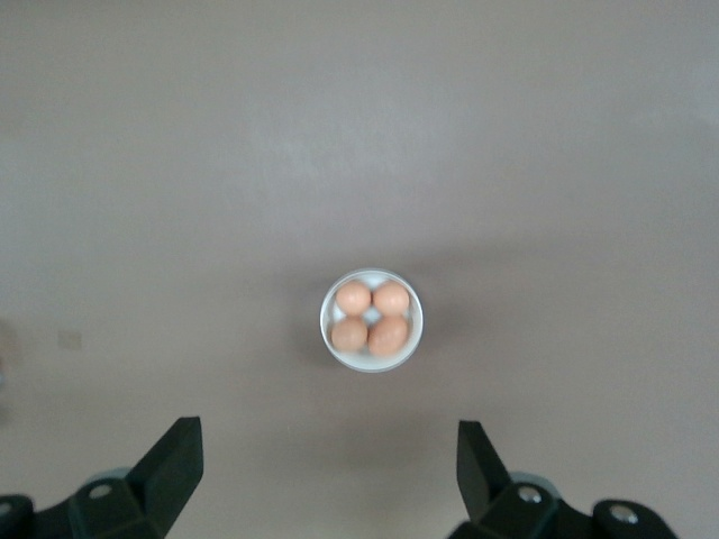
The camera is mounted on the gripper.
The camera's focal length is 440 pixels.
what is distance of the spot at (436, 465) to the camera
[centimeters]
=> 58.3 cm
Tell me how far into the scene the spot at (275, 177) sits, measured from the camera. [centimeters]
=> 52.4 cm
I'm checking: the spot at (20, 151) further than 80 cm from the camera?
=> No
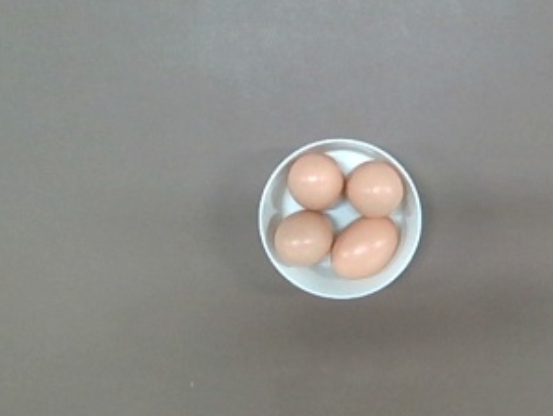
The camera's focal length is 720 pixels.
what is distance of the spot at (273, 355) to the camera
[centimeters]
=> 59.9 cm
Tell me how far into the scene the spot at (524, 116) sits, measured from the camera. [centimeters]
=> 53.8 cm
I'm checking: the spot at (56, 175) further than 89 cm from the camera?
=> No
